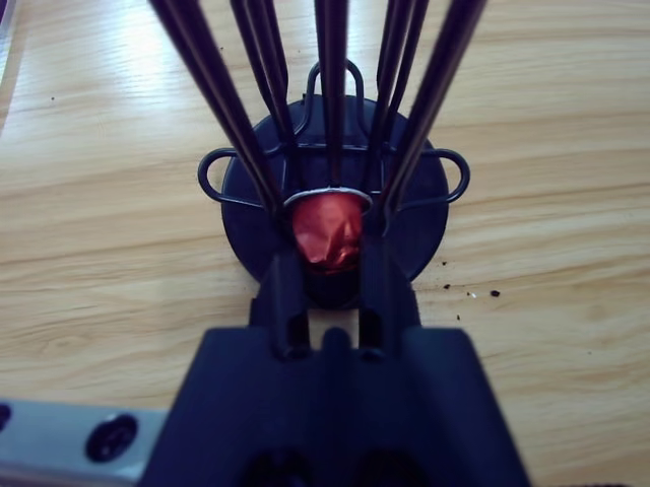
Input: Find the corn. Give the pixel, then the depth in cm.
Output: I can't tell, because I don't see any corn.
Input: How far away from the viewer does the small red capsule sit? [cm]
Output: Estimated at 10.9 cm.
Input: What's the camera depth reading for the spot at <140, 348>? [cm]
Output: It's about 14.1 cm away.
Input: how far away is the spot at <140, 349> from the camera in this shot
[cm]
Output: Depth: 14.1 cm.
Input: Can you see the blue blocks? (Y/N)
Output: N
